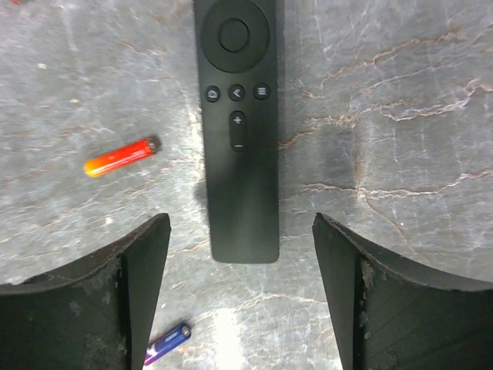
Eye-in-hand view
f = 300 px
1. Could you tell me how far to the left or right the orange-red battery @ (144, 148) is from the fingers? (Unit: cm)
left by 5.2 centimetres
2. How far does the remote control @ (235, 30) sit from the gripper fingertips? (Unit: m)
0.090 metres
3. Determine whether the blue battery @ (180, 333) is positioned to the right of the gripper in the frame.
nope
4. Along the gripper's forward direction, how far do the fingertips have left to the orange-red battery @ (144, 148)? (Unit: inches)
1.5 inches
